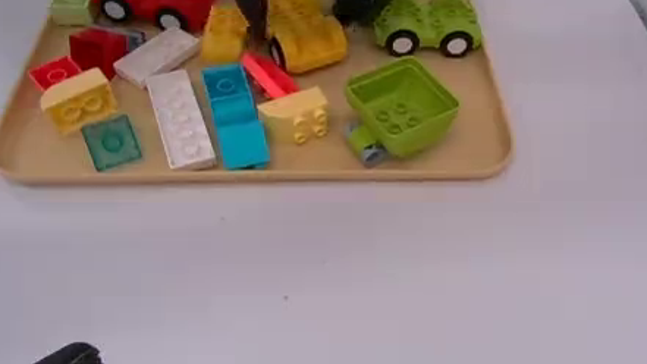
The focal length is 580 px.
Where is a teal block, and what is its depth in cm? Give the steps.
Pixel: (109, 140)
Opposite edges: (89, 150), (133, 135)
Span in pixels = √((133 − 89)² + (150 − 135)²) = 46 px
Physical span ≈ 3.1 cm
Depth = focal length × physical span ÷ span in pixels = 580 × 3.1 ÷ 46 = 39.1 cm
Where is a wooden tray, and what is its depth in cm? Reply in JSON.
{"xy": [31, 154], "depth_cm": 41.0}
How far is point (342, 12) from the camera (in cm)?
50.1
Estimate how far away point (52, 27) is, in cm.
49.4
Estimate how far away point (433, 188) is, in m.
0.422
